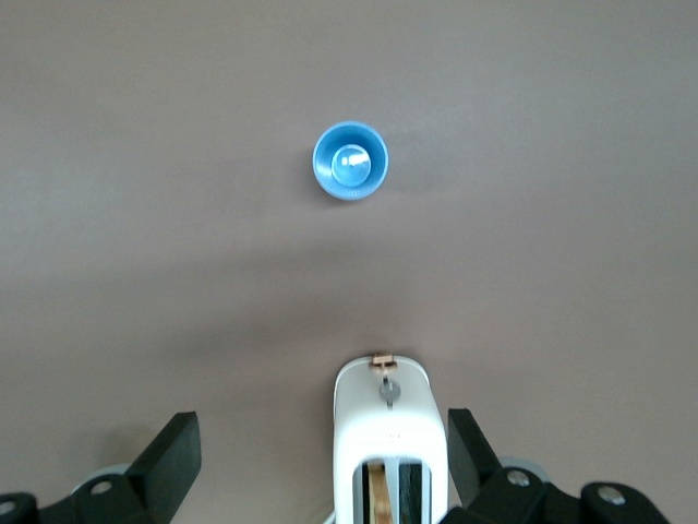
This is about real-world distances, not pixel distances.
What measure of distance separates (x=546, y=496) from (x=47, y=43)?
70.9cm

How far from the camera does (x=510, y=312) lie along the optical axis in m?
0.598

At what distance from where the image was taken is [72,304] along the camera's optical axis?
0.609 metres

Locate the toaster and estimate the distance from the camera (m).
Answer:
(389, 437), 0.475 m

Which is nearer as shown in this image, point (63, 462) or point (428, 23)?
point (428, 23)

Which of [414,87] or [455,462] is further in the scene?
[414,87]

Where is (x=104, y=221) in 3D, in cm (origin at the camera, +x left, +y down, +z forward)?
(34.5, -5.9, 58.5)

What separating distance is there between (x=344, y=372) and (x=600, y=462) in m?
0.422

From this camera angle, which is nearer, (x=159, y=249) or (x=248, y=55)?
(x=248, y=55)

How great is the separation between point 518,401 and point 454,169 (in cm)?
35.4

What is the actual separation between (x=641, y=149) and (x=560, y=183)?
113 millimetres

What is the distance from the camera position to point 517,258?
1.911 ft

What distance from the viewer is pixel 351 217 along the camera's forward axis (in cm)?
57.6

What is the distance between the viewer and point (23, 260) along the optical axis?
1.962 feet

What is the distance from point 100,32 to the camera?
1.760ft

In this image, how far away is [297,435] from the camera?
2.110ft

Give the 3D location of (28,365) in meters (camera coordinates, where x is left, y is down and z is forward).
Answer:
(0.486, 0.153, 0.629)

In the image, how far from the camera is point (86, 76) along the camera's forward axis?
54.8 cm
